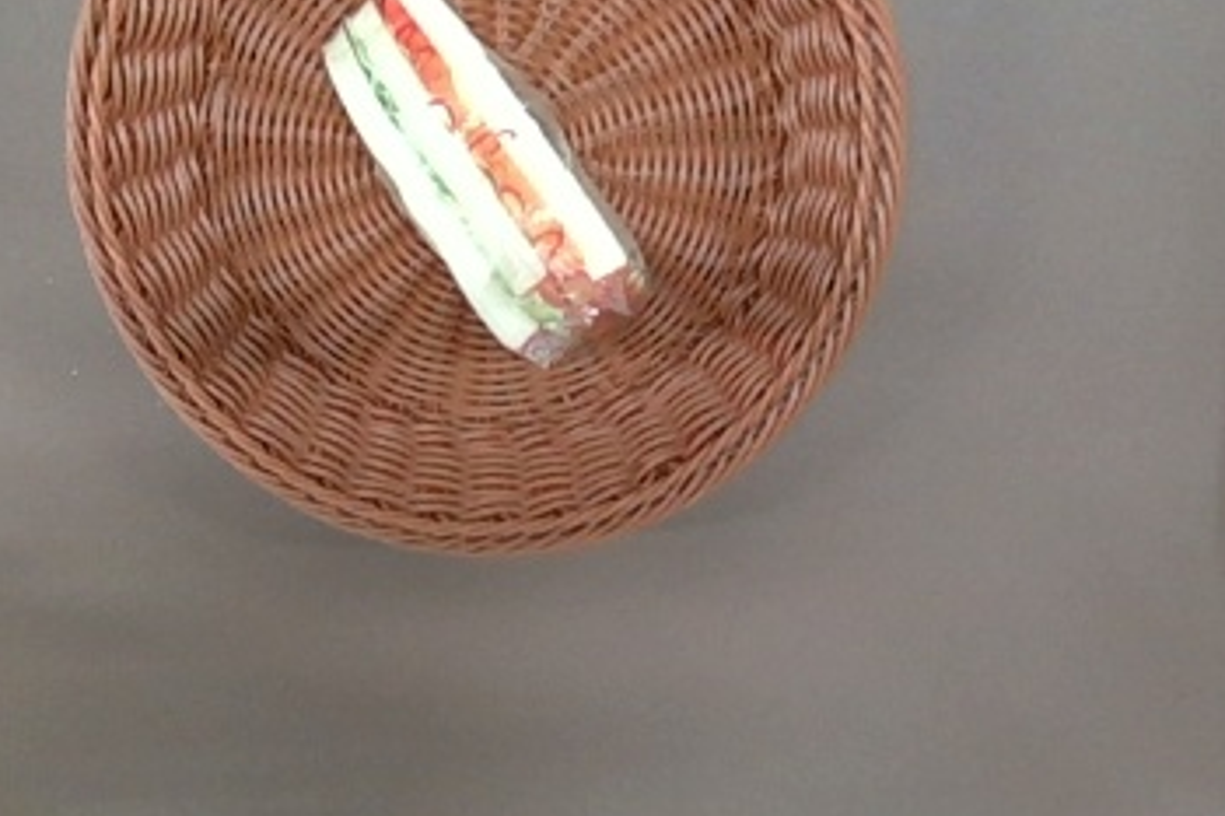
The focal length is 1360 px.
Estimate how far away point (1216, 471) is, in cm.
57.1
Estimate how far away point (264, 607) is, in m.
0.595
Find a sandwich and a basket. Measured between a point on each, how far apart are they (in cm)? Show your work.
Sandwich: at (484, 166), depth ≈ 43.5 cm
Basket: at (218, 341), depth ≈ 51.9 cm
Gap across the image ≈ 11.5 cm
Depth gap = 51.9 - 43.5 = 8.4 cm
Distance = √(gap across the image² + depth gap²) = √(11.5² + 8.4²) = 14.2 cm
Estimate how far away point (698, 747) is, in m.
0.618
